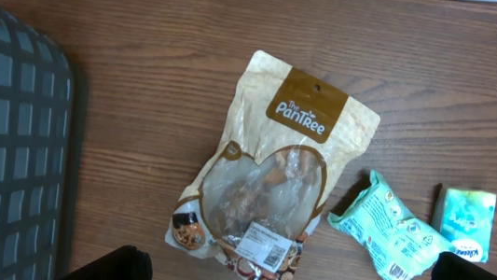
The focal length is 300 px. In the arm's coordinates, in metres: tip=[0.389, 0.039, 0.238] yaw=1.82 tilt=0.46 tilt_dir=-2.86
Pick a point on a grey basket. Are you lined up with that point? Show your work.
Grey basket: pixel (31, 80)
Going straight down, the gripper lands at: (290, 190)
Error right in the picture ~ -0.216 m
Error up in the picture ~ 0.097 m
Picture right, in the arm's axes = (cos(yaw), sin(yaw)) = (cos(1.82), sin(1.82)) = (-0.247, 0.969)
Picture up, in the arm's axes = (-sin(yaw), cos(yaw)) = (-0.969, -0.247)
Move = error right * picture right + error up * picture up = -0.216 * (-0.247, 0.969) + 0.097 * (-0.969, -0.247) = (-0.041, -0.233) m
New position = tip + move = (0.389, 0.039) + (-0.041, -0.233) = (0.348, -0.194) m
Length of the move = sqrt((-0.041)**2 + (-0.233)**2) = 0.237 m
Lined up (within 0.02 m)? 0.237 >= 0.02, so no
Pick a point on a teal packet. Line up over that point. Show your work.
Teal packet: pixel (404, 245)
Going straight down, the gripper lands at: (290, 190)
Error right in the picture ~ 0.117 m
Error up in the picture ~ -0.055 m
Picture right, in the arm's axes = (cos(yaw), sin(yaw)) = (cos(1.82), sin(1.82)) = (-0.247, 0.969)
Picture up, in the arm's axes = (-sin(yaw), cos(yaw)) = (-0.969, -0.247)
Move = error right * picture right + error up * picture up = 0.117 * (-0.247, 0.969) + (-0.055) * (-0.969, -0.247) = (0.024, 0.127) m
New position = tip + move = (0.389, 0.039) + (0.024, 0.127) = (0.413, 0.166) m
Length of the move = sqrt(0.024**2 + 0.127**2) = 0.129 m
Lined up before the move (within 0.02 m)? 0.129 >= 0.02, so no
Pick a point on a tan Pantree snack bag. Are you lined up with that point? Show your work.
Tan Pantree snack bag: pixel (300, 128)
Going straight down, the gripper lands at: (290, 190)
Error right in the picture ~ 0.010 m
Error up in the picture ~ 0.064 m
Picture right, in the arm's axes = (cos(yaw), sin(yaw)) = (cos(1.82), sin(1.82)) = (-0.247, 0.969)
Picture up, in the arm's axes = (-sin(yaw), cos(yaw)) = (-0.969, -0.247)
Move = error right * picture right + error up * picture up = 0.010 * (-0.247, 0.969) + 0.064 * (-0.969, -0.247) = (-0.064, -0.006) m
New position = tip + move = (0.389, 0.039) + (-0.064, -0.006) = (0.325, 0.033) m
Length of the move = sqrt((-0.064)**2 + (-0.006)**2) = 0.064 m
Lined up (within 0.02 m)? 0.064 >= 0.02, so no
